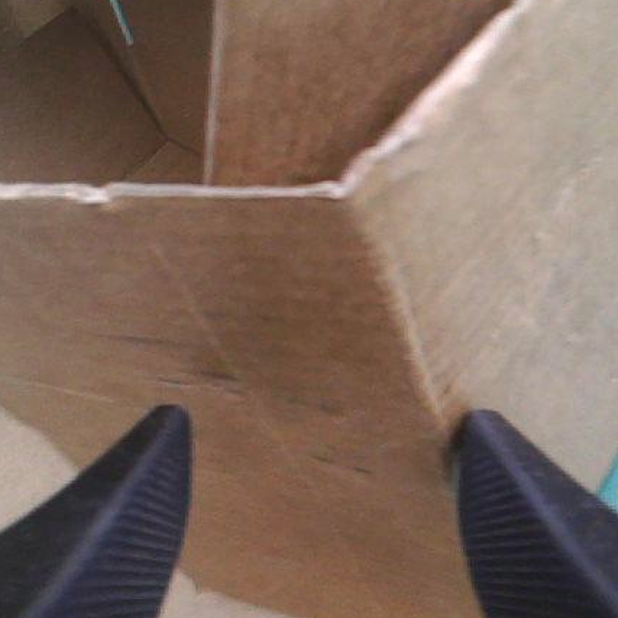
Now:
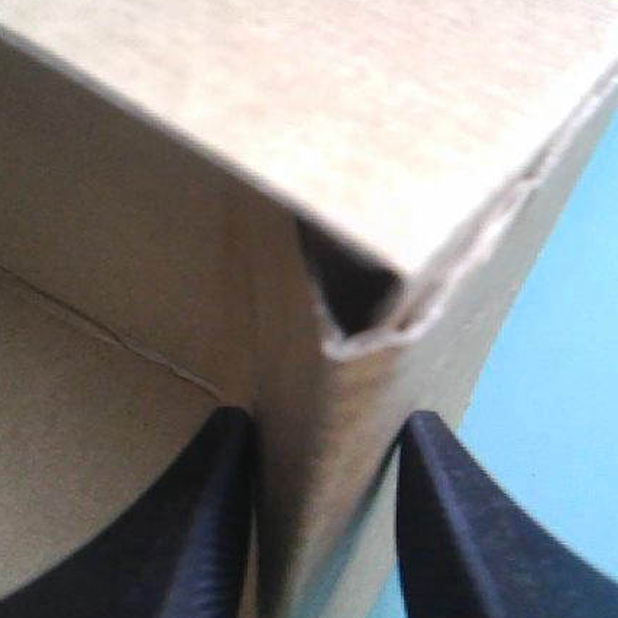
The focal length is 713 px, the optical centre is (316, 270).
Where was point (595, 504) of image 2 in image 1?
out of view
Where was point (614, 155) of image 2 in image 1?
out of view
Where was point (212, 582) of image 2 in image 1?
on the gripper
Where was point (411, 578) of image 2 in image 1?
on the gripper
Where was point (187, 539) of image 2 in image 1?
on the gripper
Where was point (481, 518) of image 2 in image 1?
on the gripper
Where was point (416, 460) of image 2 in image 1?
on the gripper
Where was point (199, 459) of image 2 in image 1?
on the gripper
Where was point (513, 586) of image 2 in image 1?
on the gripper
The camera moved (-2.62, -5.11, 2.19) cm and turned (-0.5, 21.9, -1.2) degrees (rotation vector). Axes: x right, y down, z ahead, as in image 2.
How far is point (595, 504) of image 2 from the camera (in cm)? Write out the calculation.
In image 1: out of view, so can't triangulate
Depth by eye: about 26.1 cm
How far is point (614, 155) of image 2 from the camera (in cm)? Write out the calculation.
In image 1: out of view, so can't triangulate
Depth by eye: about 35.8 cm
